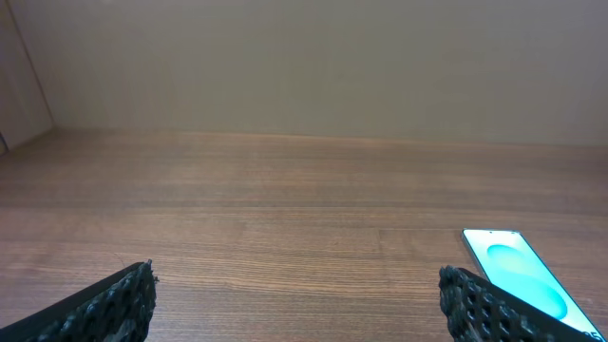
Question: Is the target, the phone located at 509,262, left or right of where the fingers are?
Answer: right

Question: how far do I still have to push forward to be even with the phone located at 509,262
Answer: 0.183 m

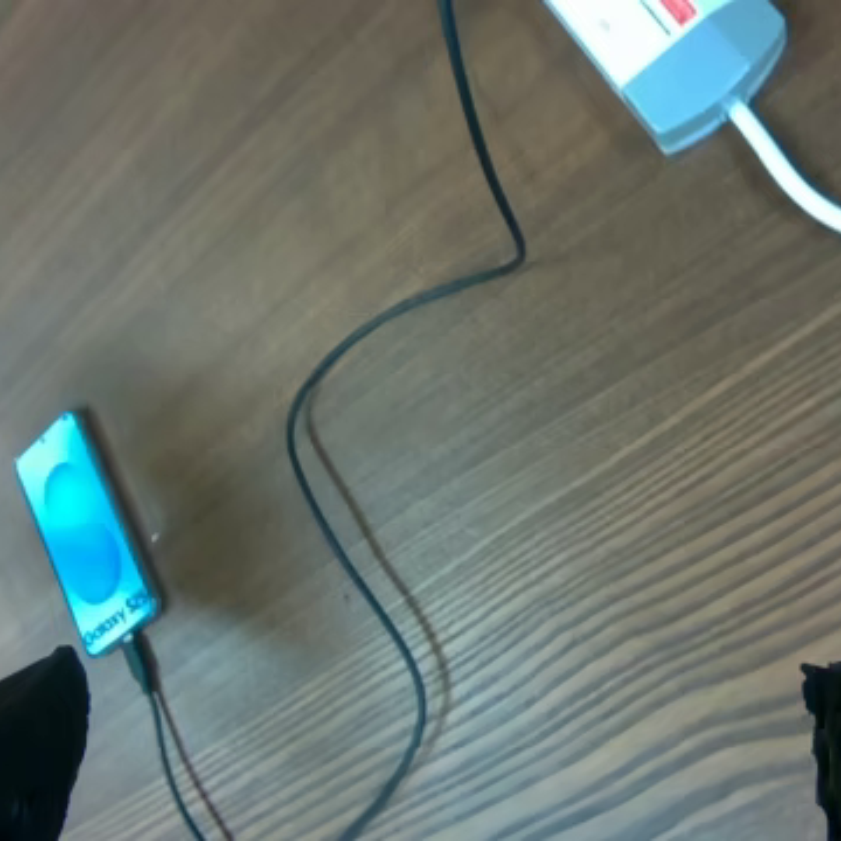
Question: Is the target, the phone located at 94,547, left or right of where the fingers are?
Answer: left

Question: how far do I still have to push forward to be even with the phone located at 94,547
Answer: 0.317 m

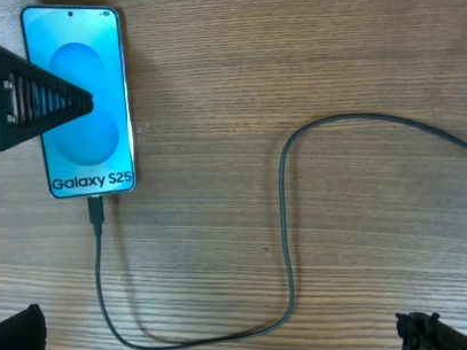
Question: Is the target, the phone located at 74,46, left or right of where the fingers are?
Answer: left

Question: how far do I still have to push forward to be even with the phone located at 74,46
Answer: 0.236 m

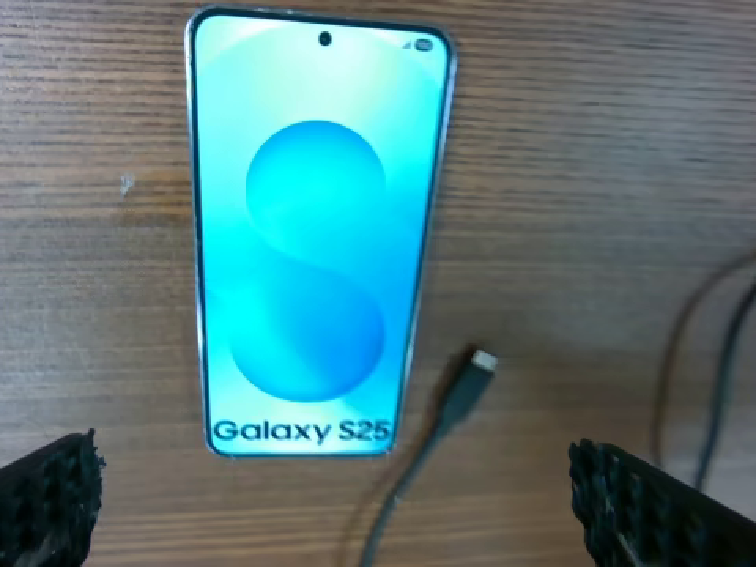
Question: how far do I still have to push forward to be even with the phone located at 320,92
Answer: 0.078 m

